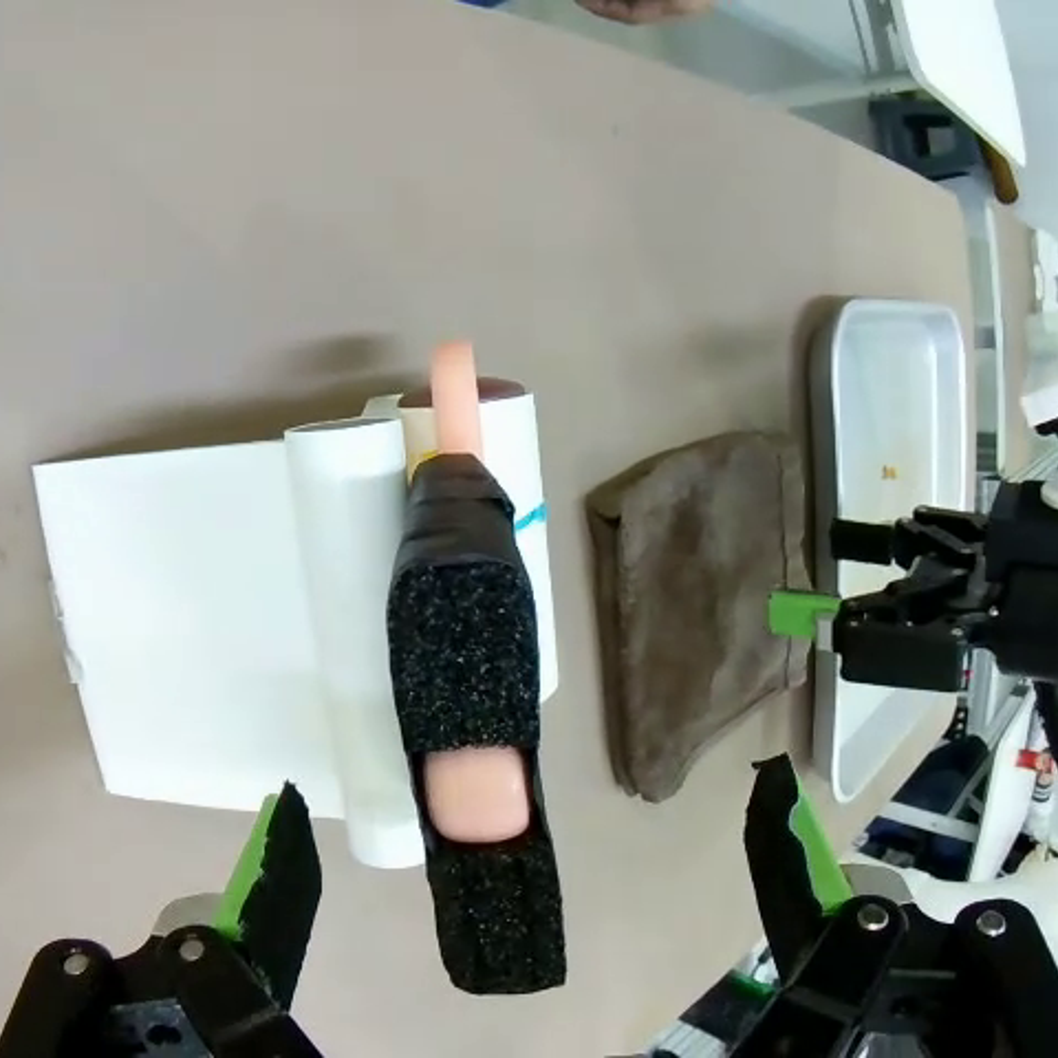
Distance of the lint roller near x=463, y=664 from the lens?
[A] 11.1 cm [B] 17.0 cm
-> [A] 11.1 cm
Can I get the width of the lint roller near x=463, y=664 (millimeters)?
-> 21 mm
